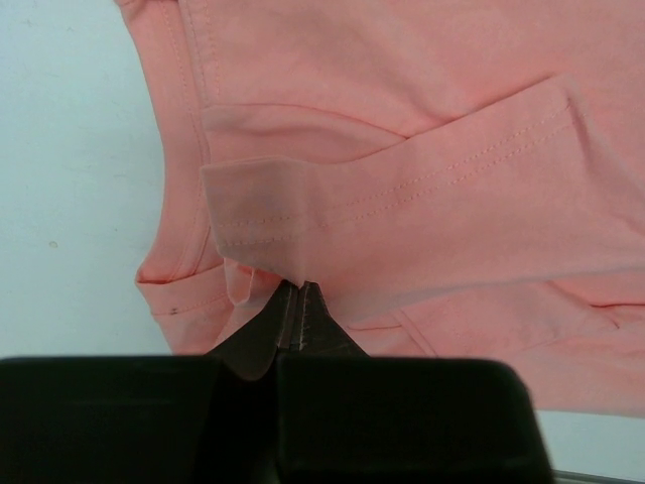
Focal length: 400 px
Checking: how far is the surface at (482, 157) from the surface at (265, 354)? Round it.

6 inches

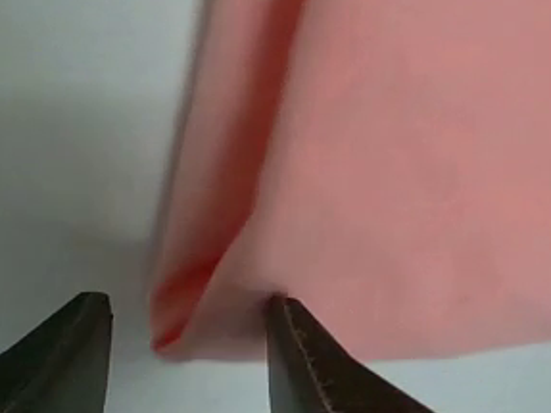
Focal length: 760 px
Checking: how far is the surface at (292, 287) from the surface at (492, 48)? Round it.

3 inches

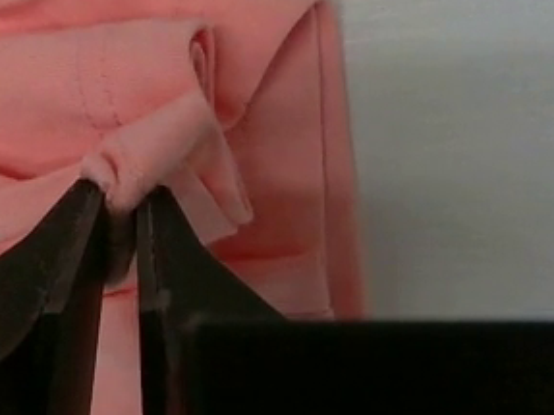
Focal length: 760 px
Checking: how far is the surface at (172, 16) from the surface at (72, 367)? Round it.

4 inches

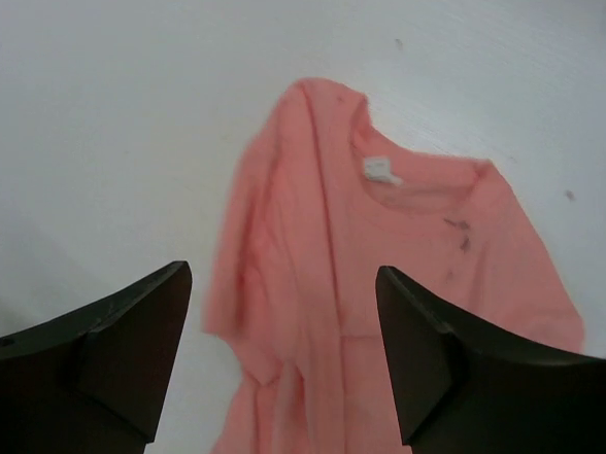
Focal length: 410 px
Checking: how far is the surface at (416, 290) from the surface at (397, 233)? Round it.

11 inches

